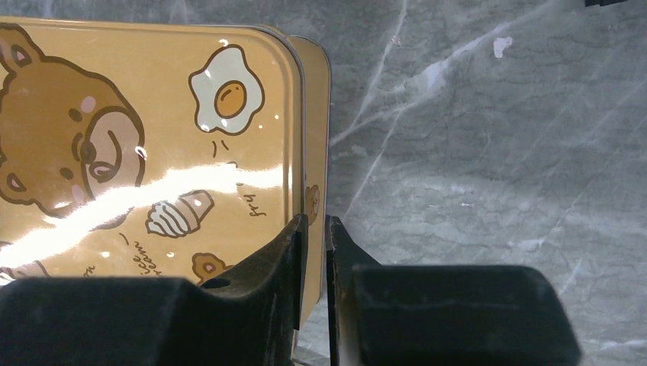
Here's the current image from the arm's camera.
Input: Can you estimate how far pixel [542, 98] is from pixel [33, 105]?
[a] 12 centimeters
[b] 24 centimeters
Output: [b] 24 centimeters
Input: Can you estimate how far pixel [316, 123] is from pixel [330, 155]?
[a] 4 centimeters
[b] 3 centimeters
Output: [b] 3 centimeters
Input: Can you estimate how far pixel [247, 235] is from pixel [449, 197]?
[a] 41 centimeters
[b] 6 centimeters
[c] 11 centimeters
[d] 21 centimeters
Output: [c] 11 centimeters
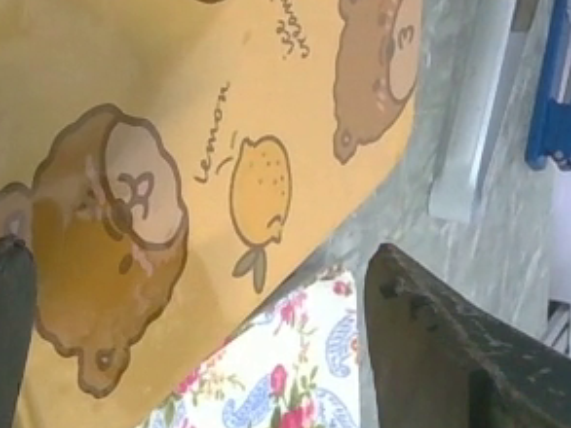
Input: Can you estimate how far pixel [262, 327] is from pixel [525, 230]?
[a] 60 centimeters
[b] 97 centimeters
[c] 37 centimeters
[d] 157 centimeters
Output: [c] 37 centimeters
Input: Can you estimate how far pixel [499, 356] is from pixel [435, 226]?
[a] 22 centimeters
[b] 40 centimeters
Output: [b] 40 centimeters
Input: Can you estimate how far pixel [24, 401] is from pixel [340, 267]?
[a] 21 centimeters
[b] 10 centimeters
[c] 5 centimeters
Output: [a] 21 centimeters
